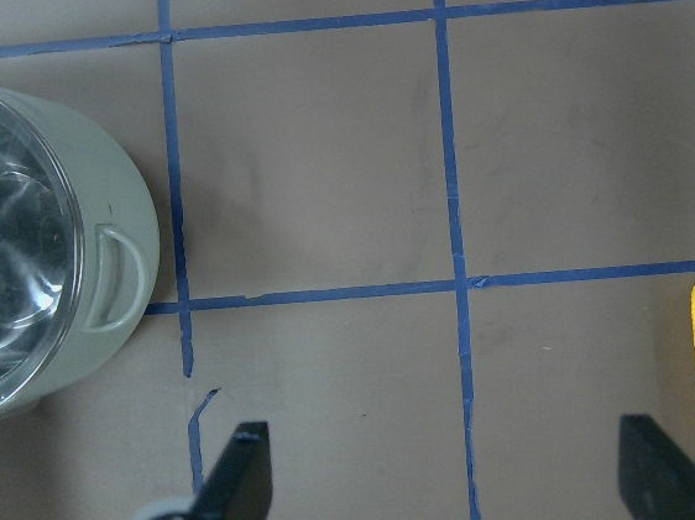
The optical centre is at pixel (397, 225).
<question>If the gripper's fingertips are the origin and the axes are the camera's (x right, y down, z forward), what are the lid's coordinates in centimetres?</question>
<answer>(-28.9, -6.5, 28.3)</answer>
